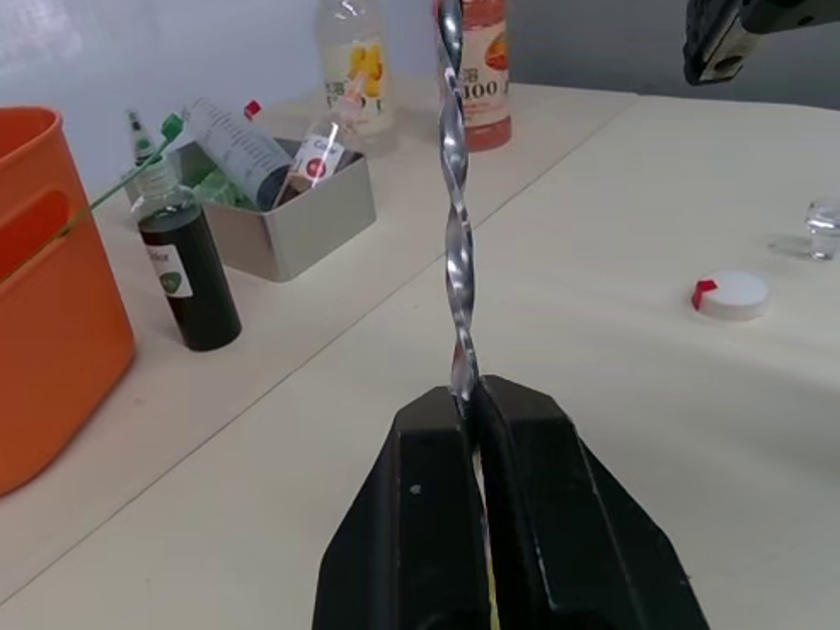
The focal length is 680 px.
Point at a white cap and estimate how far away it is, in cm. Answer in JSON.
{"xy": [731, 292], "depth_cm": 37.1}
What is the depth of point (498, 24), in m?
0.575
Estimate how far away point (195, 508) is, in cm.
32.0
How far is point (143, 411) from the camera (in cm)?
38.5
